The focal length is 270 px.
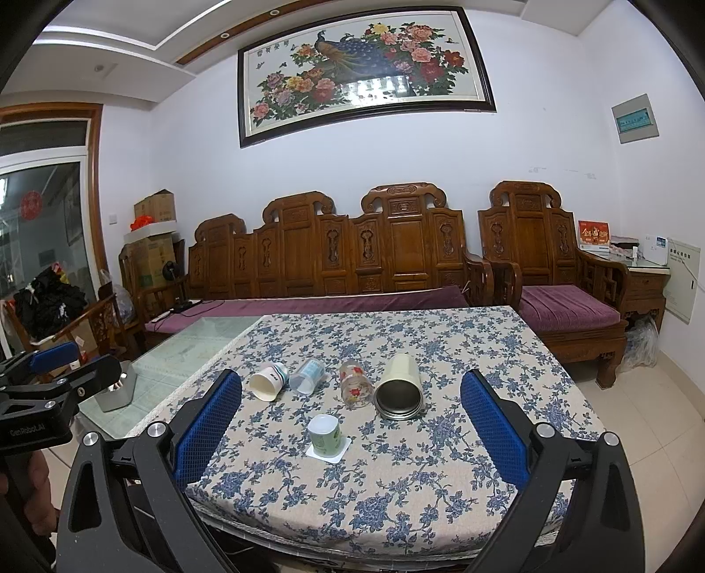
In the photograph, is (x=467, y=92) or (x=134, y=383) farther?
(x=467, y=92)

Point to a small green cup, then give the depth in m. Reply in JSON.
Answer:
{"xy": [325, 435], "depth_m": 0.378}

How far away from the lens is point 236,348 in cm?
83.1

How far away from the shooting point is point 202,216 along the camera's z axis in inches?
77.48

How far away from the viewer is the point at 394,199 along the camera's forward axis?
1.58 metres

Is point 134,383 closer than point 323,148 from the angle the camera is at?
Yes

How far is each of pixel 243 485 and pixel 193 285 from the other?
2.09 metres

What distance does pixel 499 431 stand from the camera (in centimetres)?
7.5

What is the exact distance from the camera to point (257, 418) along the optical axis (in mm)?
500

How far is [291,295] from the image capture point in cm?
180.8

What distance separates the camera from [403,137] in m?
1.48

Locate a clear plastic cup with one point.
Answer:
(307, 376)

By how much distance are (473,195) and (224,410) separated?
68.39 inches

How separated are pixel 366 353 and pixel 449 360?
0.22 metres

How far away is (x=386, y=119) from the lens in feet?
4.80

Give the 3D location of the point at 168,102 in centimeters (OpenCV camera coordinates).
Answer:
(-182.5, -195.0, 172.3)

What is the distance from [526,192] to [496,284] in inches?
30.19

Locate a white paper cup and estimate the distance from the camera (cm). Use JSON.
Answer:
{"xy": [268, 382], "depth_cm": 54.9}

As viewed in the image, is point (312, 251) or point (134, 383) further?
point (312, 251)

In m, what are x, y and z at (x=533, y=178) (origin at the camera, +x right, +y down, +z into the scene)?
(1.168, -0.760, 1.325)

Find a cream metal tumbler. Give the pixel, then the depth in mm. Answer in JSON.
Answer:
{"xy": [400, 393], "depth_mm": 484}
